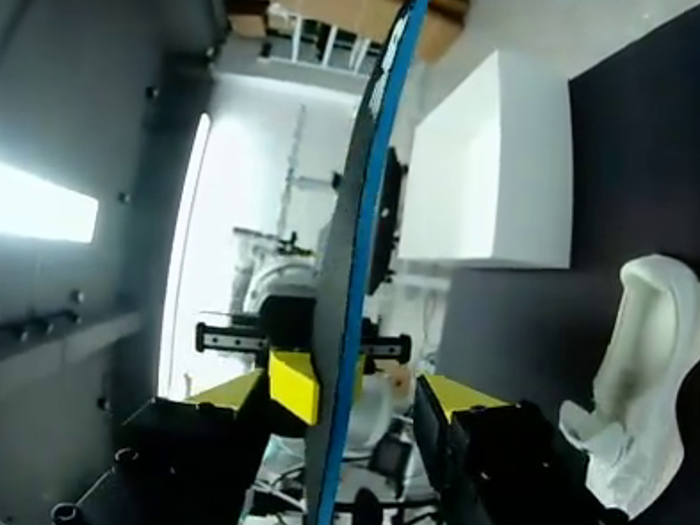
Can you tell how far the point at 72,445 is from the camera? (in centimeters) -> 322.5 cm.
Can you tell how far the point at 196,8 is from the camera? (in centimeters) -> 346.4 cm.
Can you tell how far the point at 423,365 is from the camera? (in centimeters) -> 265.8 cm.
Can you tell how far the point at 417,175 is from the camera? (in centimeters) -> 76.0 cm.
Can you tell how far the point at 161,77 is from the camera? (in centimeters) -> 439.3 cm.
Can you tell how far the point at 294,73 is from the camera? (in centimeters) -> 476.6 cm.
